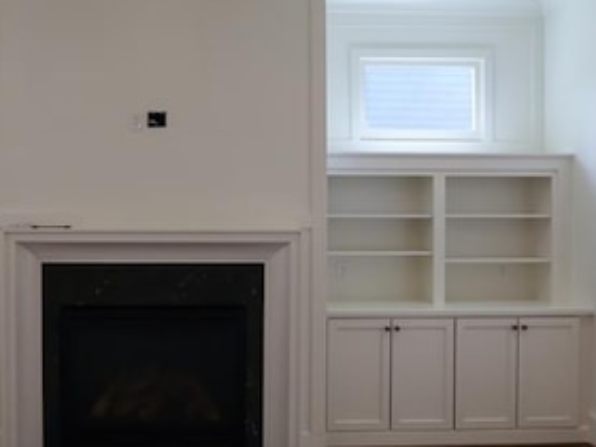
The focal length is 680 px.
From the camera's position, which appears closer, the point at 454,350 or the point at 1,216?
the point at 1,216

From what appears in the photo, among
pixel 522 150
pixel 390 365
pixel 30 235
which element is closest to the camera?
pixel 30 235

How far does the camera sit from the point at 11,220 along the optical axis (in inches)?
141

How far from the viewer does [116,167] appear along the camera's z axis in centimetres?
371

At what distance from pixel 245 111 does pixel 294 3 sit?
67 cm

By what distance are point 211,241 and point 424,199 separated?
1.70m

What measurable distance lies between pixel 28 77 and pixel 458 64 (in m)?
2.92

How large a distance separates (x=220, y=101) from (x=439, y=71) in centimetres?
184

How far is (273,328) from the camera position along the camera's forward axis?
12.5 feet

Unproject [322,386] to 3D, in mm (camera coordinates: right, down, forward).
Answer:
(129, 945, 3940)

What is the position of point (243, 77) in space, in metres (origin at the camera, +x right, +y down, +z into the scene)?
(-0.32, -0.82, 3.85)

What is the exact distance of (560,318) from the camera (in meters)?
4.50

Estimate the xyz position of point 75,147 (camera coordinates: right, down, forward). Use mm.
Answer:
(-1248, -426, 3671)

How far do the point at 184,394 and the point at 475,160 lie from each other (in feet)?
7.74

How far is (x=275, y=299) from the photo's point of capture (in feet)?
12.5

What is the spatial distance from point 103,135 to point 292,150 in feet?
3.51

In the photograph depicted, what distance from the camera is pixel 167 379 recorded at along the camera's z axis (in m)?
3.77

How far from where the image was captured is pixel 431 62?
494cm

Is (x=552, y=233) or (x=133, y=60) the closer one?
(x=133, y=60)

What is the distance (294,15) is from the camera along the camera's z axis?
3914 mm

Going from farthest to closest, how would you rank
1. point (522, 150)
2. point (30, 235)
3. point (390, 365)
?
1. point (522, 150)
2. point (390, 365)
3. point (30, 235)

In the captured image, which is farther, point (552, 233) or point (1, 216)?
point (552, 233)

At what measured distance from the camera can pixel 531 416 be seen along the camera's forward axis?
4458mm
